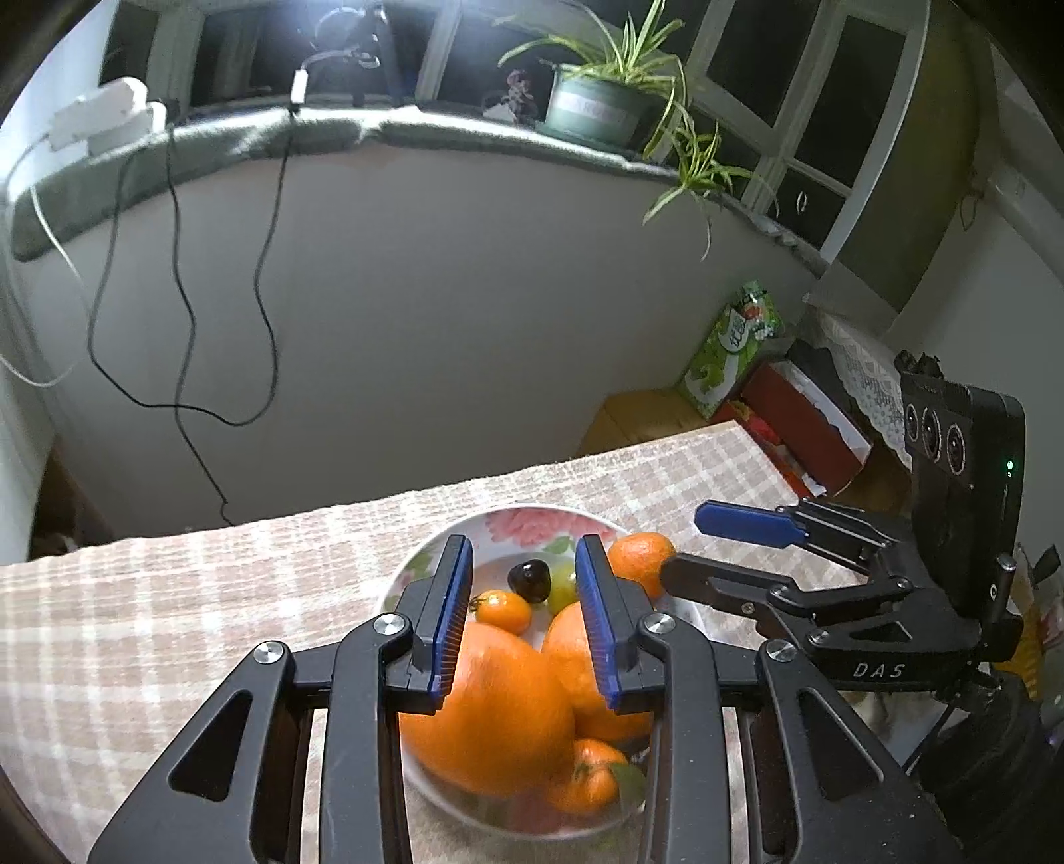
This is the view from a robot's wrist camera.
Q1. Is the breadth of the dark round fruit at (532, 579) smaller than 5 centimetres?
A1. yes

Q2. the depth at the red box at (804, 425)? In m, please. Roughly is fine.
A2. Close to 0.70 metres.

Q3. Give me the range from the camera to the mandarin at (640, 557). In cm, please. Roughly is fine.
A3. Roughly 20 centimetres.

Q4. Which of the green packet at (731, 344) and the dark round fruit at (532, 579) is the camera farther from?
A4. The green packet is more distant.

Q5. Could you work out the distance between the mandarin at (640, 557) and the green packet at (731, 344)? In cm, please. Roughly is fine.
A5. About 74 centimetres.

